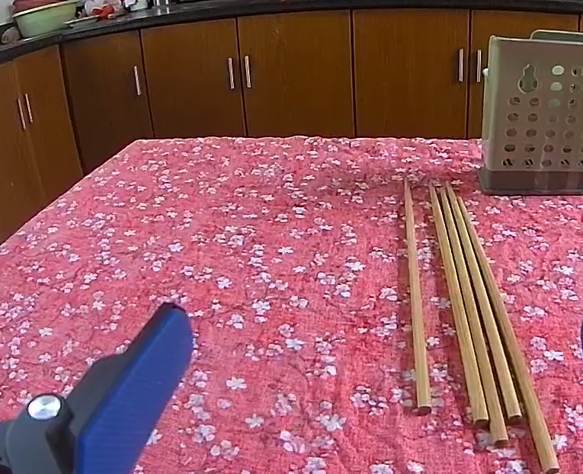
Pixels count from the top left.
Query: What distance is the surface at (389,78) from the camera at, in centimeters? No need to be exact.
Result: Roughly 145 centimeters.
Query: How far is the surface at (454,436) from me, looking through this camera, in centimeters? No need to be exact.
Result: Somewhere near 20 centimeters.
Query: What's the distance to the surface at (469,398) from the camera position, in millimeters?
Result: The depth is 212 millimeters.
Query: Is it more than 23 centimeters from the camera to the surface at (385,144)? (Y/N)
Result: Y
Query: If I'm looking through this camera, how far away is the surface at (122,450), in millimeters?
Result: Somewhere near 82 millimeters.
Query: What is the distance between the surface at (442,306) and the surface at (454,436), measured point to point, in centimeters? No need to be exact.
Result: It comes to 10 centimeters.
